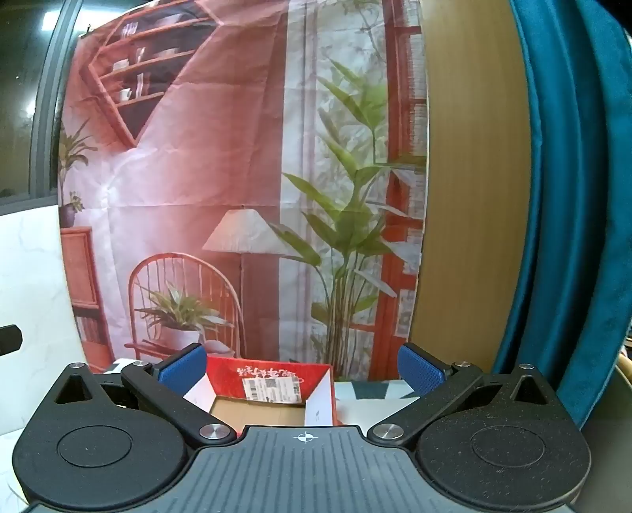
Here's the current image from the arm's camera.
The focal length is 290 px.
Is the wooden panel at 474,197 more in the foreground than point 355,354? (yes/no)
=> Yes
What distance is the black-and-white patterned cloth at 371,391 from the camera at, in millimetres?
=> Approximately 734 mm
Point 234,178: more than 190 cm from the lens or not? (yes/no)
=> No
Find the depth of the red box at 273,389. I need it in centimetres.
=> Approximately 64.6 cm
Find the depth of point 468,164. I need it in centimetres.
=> Approximately 63.6 cm
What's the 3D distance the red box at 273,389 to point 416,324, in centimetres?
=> Approximately 46.2 cm
